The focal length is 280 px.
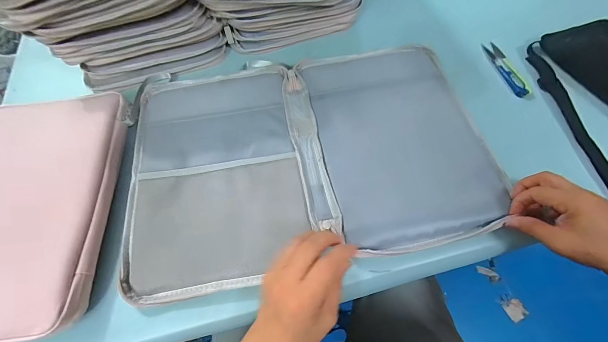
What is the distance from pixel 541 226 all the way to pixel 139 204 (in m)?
0.46

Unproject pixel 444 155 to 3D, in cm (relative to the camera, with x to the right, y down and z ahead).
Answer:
(18.9, -2.1, 37.0)

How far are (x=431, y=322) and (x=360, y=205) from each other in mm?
230

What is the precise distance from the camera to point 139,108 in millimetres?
406

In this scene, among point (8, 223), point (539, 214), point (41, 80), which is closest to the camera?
point (8, 223)

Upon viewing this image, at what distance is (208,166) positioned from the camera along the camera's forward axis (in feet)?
1.21

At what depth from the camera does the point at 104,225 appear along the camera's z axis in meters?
0.33

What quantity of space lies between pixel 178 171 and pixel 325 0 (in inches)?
12.69

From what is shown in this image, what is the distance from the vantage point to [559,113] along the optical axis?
39.2cm

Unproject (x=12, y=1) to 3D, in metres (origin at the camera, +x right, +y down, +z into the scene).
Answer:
(-0.315, -0.183, 0.298)

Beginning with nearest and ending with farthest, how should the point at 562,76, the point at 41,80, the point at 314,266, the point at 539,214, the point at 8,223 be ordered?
the point at 314,266, the point at 8,223, the point at 539,214, the point at 562,76, the point at 41,80

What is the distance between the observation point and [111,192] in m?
0.35

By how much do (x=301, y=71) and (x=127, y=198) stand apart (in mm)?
299

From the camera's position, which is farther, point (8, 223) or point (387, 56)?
point (387, 56)

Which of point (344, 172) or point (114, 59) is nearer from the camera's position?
point (344, 172)

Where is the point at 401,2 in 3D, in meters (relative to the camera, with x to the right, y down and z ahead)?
(0.194, -0.337, 0.550)

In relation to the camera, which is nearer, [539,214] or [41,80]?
[539,214]

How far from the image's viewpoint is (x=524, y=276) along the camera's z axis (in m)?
0.91

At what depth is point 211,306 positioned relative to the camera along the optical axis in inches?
11.77

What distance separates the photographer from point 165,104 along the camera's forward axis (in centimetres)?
41.6

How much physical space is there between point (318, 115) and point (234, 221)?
184 mm

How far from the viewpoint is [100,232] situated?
321 mm

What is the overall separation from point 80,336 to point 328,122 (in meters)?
0.38
